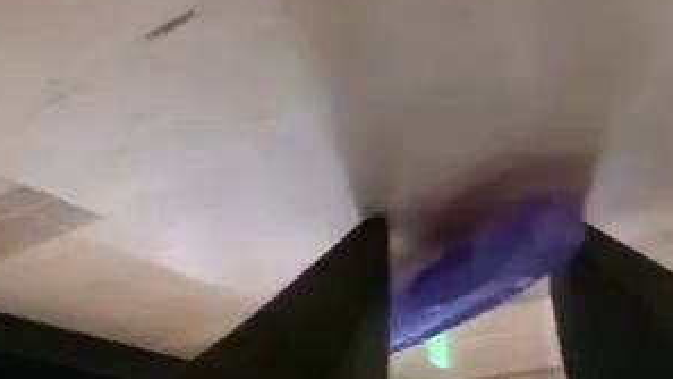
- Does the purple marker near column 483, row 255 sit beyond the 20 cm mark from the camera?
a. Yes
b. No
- b
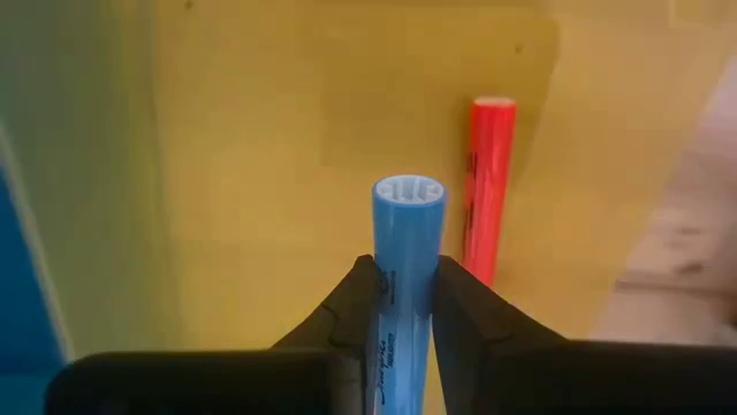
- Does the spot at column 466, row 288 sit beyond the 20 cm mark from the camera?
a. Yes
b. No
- b
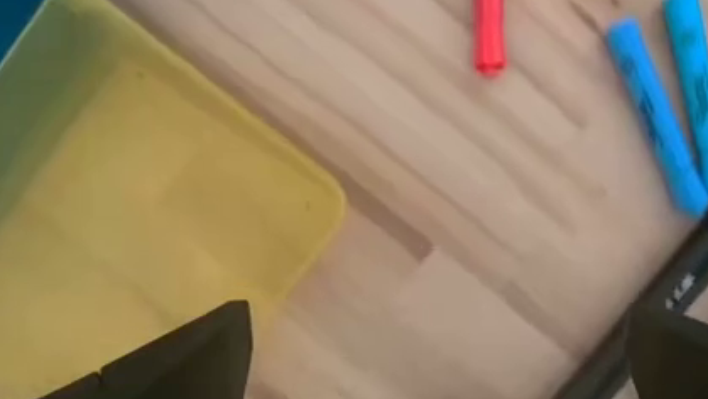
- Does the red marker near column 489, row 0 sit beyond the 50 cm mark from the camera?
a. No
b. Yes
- a
